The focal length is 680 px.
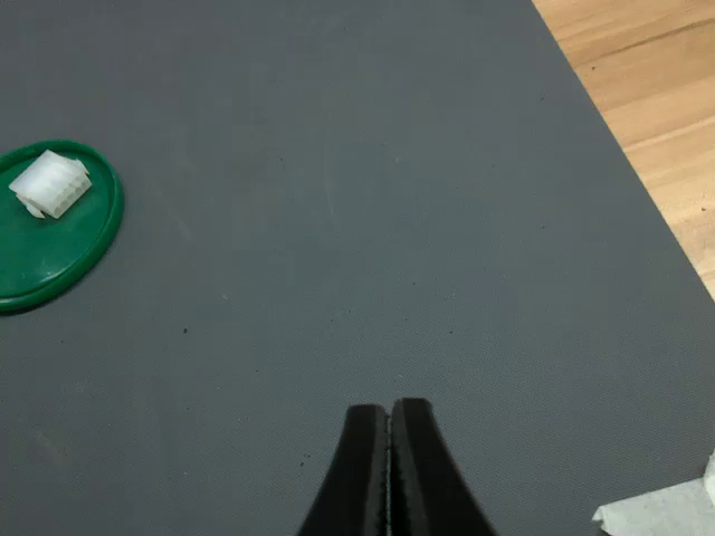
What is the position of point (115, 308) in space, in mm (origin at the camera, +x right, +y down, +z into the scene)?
(-100, 16, 279)

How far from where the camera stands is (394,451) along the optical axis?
9.6 cm

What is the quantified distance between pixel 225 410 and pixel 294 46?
0.185 meters

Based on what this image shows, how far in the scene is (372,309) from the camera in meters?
0.256

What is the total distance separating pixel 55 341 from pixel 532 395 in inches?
7.40

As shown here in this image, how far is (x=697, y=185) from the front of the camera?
257mm

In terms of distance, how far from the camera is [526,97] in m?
0.293

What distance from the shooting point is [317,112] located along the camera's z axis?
312 millimetres

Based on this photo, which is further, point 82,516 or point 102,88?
point 102,88

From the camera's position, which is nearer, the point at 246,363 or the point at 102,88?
the point at 246,363

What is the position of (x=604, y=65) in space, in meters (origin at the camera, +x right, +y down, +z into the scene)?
(0.106, -0.088, 0.294)

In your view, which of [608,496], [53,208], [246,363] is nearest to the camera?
[608,496]

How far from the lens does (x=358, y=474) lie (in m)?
0.091

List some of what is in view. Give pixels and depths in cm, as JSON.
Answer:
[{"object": "white terminal", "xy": [50, 183], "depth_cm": 30.1}, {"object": "green lid", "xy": [45, 262], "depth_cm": 29.4}]

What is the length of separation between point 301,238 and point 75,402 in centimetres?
10.7

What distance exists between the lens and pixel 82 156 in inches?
12.60

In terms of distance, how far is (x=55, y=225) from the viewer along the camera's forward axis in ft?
0.995

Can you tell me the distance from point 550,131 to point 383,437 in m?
0.214
